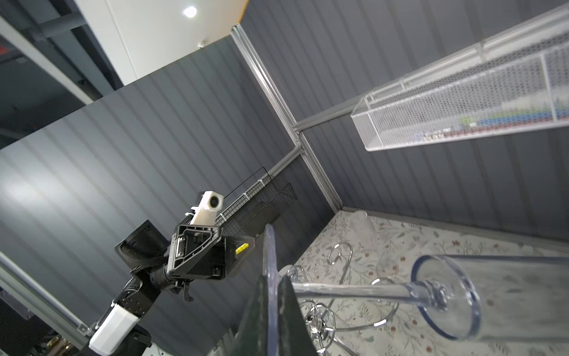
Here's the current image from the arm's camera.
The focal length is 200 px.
The long stem near 354,291 lies at roughly 12.6 centimeters from the camera.
Seen from the camera, pixel 271,262 lies at a depth of 9.5 centimeters.
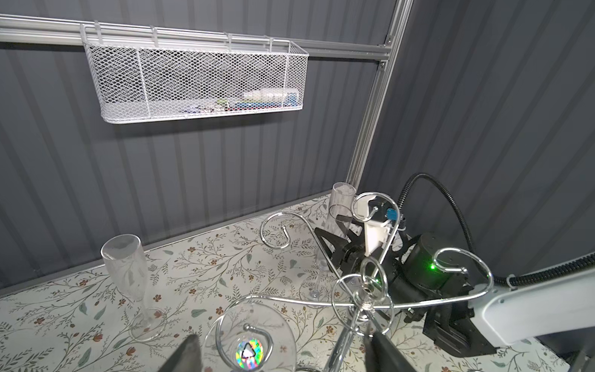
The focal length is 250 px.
Pixel 68,178 lies at roughly 50.1 centimeters from the camera.
Seen from the camera, pixel 538,286 lies at a depth of 28.5 centimeters.
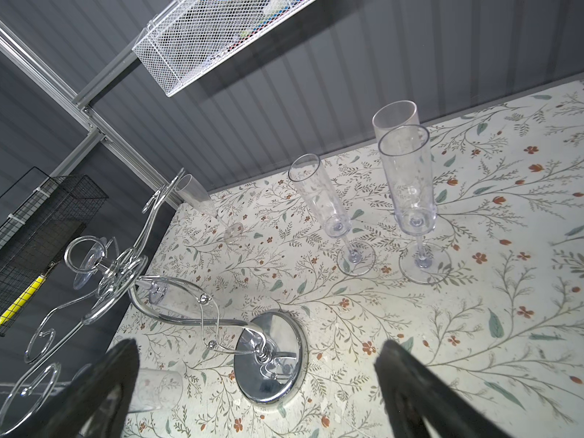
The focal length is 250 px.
Pixel 77,148 lies at roughly 68.7 centimeters from the camera.
Seen from the camera, pixel 394,177 lies at a depth of 29.3 centimeters.
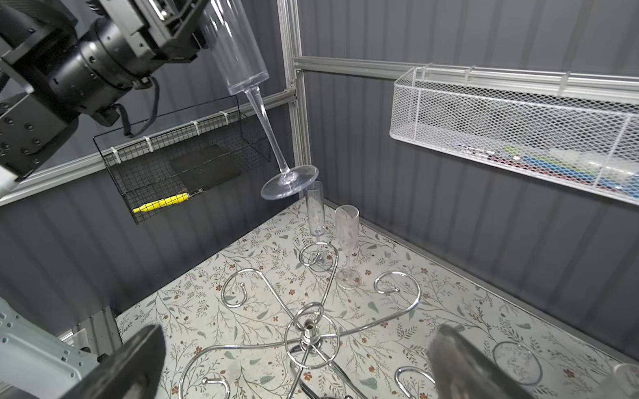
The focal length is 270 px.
Pixel 157,381 lies at roughly 8.9 centimeters from the camera.
Seen from the camera, pixel 209,253 lies at a depth of 90.1 centimeters.
